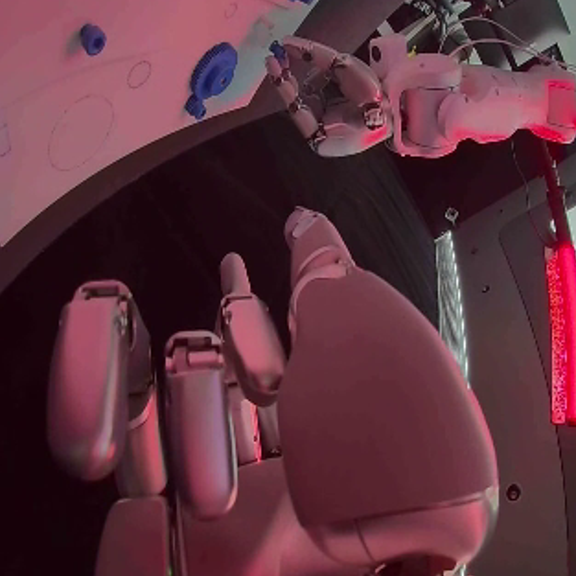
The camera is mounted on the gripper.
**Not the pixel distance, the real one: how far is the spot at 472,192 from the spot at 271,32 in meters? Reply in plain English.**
Estimated: 3.210 metres.

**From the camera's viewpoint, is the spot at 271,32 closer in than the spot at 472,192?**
yes

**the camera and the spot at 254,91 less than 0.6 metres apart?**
yes

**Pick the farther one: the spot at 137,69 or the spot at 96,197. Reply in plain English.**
The spot at 96,197, it's more distant.

